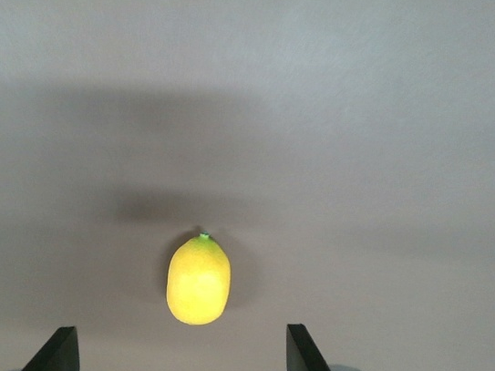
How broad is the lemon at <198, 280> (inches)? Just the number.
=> 2.3
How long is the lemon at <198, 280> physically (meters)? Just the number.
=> 0.084
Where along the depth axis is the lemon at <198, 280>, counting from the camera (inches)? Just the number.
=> 12.3
